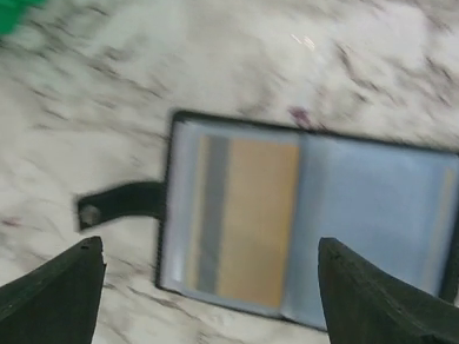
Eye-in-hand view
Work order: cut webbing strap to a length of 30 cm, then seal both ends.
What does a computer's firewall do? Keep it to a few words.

Filters network traffic

How far away is the yellowish card at pixel x=255, y=224 from the hand's fingertips (centimeters)? Round it.

From the fingertips, the distance to the yellowish card at pixel x=255, y=224 comes to 9 centimeters.

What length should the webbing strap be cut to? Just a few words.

30 cm

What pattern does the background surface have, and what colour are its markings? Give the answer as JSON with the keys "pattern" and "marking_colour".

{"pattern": "marbled", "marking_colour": "dark grey"}

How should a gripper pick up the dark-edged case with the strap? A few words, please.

Grip it gently by an edge

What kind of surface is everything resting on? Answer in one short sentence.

Everything is resting on a pale surface with a dark, marble-like pattern.

